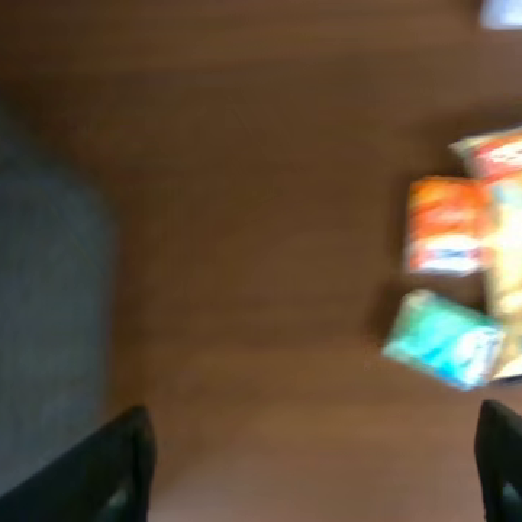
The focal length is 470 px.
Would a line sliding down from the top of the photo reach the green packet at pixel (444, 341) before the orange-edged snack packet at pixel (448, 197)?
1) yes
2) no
2) no
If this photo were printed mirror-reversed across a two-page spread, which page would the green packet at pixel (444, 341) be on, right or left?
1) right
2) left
2) left
